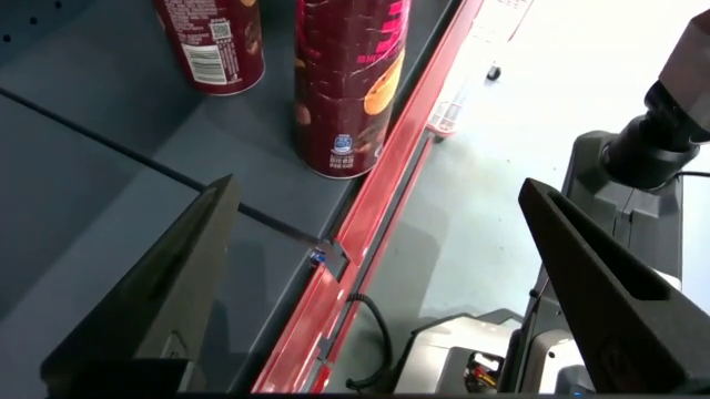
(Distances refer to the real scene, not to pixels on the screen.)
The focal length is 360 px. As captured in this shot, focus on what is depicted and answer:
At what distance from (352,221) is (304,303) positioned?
0.220 feet

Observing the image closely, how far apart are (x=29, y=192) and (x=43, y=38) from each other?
156mm

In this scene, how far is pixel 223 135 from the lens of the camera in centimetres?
27.9

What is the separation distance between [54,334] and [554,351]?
451mm

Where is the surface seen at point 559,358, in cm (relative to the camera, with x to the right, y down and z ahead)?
(22.5, 16.5, 41.0)

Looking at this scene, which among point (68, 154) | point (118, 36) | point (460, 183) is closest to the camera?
point (68, 154)

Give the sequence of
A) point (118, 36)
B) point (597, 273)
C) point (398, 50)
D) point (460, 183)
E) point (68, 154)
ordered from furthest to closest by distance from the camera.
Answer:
point (460, 183) → point (118, 36) → point (68, 154) → point (398, 50) → point (597, 273)

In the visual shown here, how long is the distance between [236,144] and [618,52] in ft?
8.164

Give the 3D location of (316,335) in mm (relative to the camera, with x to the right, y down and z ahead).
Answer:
(-27, 84, 246)

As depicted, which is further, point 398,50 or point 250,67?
point 250,67

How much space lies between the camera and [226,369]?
20.5 centimetres

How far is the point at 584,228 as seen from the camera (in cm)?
10.2

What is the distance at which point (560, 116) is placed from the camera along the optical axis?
5.662 ft

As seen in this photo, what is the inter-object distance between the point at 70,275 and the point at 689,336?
28.2 centimetres

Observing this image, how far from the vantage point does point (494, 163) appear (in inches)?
59.98

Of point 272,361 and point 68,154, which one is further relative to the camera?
point 68,154

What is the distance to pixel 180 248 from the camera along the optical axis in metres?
0.091

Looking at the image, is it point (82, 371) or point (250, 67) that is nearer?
point (82, 371)

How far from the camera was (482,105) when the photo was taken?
1.672m

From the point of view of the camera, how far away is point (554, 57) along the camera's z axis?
1.934 m

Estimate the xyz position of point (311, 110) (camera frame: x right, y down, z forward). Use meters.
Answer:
(-0.028, -0.061, 0.226)

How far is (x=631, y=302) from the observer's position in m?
0.079

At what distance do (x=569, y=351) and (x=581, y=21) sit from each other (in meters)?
2.367
